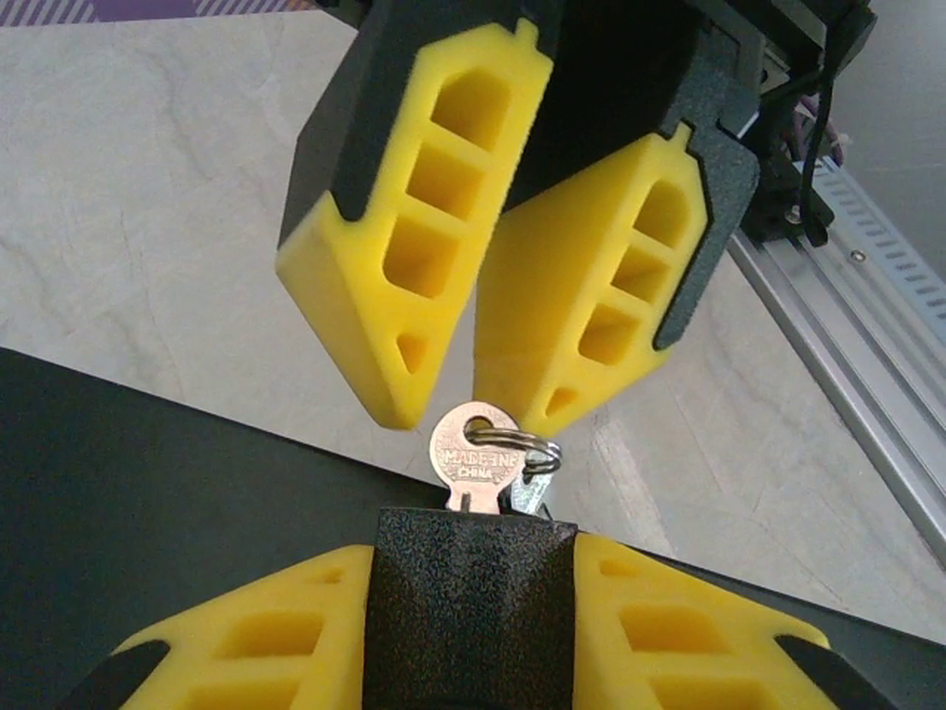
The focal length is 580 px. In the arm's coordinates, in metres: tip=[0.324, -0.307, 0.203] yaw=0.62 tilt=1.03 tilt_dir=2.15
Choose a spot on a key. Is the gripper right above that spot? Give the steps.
Key: pixel (478, 474)
Where the gripper would land: (469, 576)
Gap right in the picture ≈ 0.002 m
Gap up in the picture ≈ 0.016 m
Picture right, in the arm's axes = (cos(yaw), sin(yaw)) = (cos(0.62), sin(0.62)) = (0.814, 0.581)
Picture up, in the arm's axes = (-sin(yaw), cos(yaw)) = (-0.581, 0.814)
Move = gap right × picture right + gap up × picture up = 0.002 × (0.814, 0.581) + 0.016 × (-0.581, 0.814) = (-0.008, 0.014) m
New position = tip + move = (0.324, -0.307) + (-0.008, 0.014) = (0.316, -0.293) m
Length of the move = √((-0.008)² + 0.014²) = 0.016 m
Lined up (within 0.02 m)? 0.016 < 0.02, so yes
